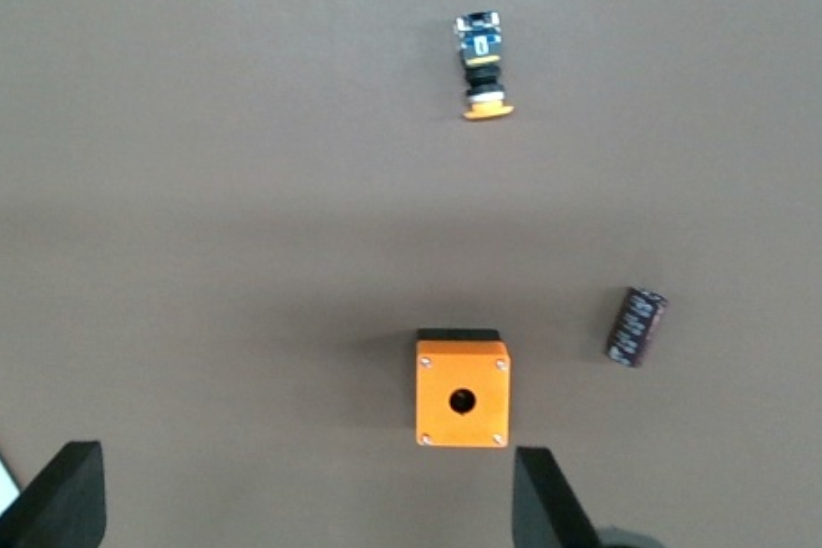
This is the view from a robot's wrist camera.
Width of the orange box at (462, 365) please. Measure in inches. Number only.
2.9
